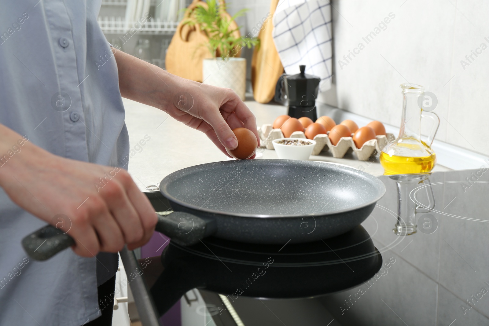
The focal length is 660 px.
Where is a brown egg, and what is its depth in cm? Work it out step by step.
Position in the image: (244, 144)
Edges: (240, 159), (247, 129)
Size in pixels = sqrt((247 - 240)^2 + (159 - 129)^2) = 31 px
True size ≈ 4.4 cm
Distance from the camera = focal length * true size / size in pixels = 660 * 4.4 / 31 = 93.7 cm
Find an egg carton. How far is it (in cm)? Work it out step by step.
Position in the image: (326, 143)
Edges: (258, 133), (382, 148)
Size in pixels = sqrt((382 - 258)^2 + (148 - 133)^2) = 125 px
True size ≈ 23.7 cm
Distance from the camera = focal length * true size / size in pixels = 660 * 23.7 / 125 = 125.1 cm
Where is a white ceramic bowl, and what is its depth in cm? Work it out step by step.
Position in the image: (293, 149)
Edges: (273, 147), (312, 150)
Size in pixels = sqrt((312 - 273)^2 + (150 - 147)^2) = 39 px
True size ≈ 7.1 cm
Distance from the camera = focal length * true size / size in pixels = 660 * 7.1 / 39 = 120.2 cm
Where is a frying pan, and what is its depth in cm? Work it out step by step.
Position in the image: (252, 203)
Edges: (22, 240), (384, 188)
Size in pixels = sqrt((384 - 22)^2 + (240 - 188)^2) = 366 px
True size ≈ 47.7 cm
Distance from the camera = focal length * true size / size in pixels = 660 * 47.7 / 366 = 86.0 cm
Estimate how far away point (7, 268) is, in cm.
79.0
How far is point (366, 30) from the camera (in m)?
1.404
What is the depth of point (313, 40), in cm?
154.4
